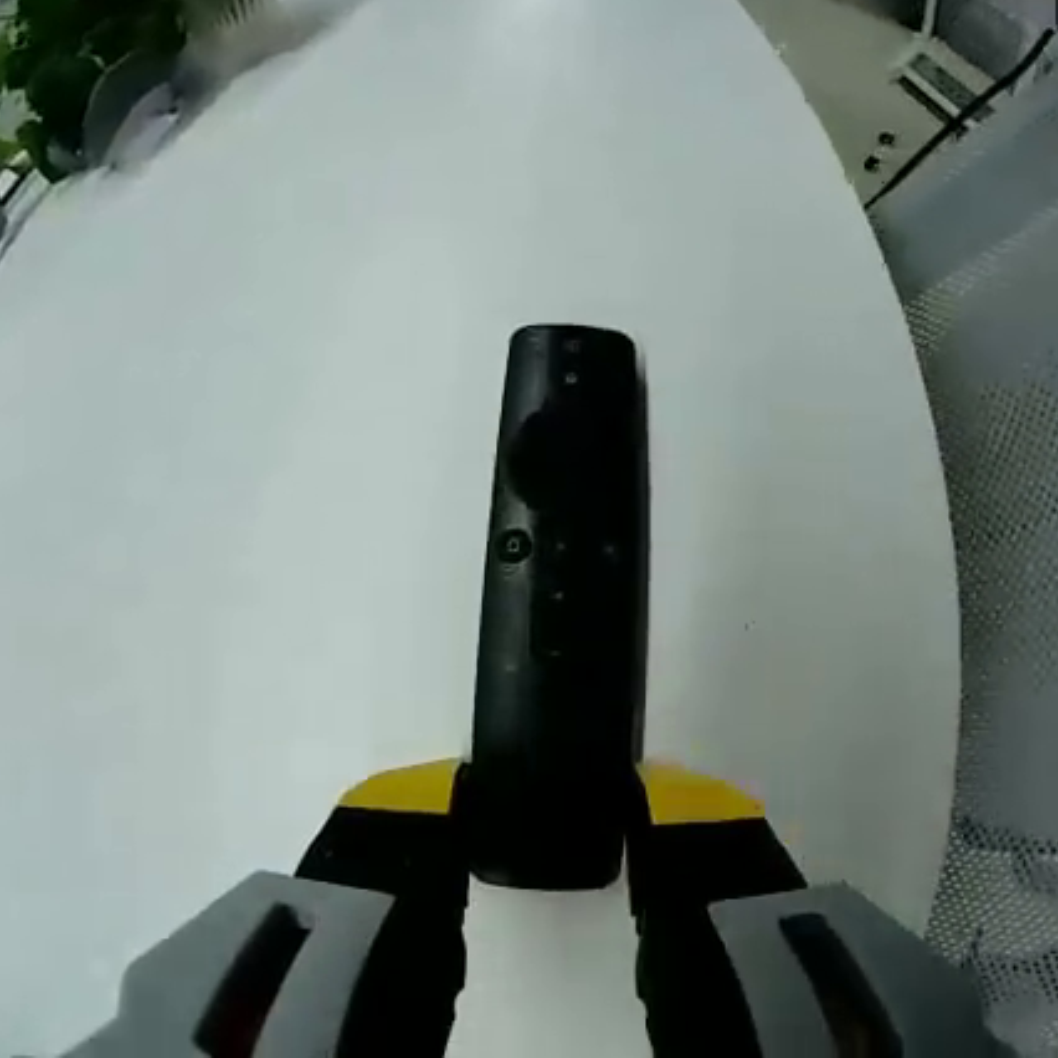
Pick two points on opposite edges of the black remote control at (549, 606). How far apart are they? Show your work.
Actual span ≈ 3.7 cm
Edge pixels: (483, 599), (643, 617)
Apparent span = √((643 - 483)² + (617 - 599)²) = 161 px
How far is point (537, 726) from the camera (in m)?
0.107
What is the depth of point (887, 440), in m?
0.151
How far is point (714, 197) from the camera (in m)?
0.186
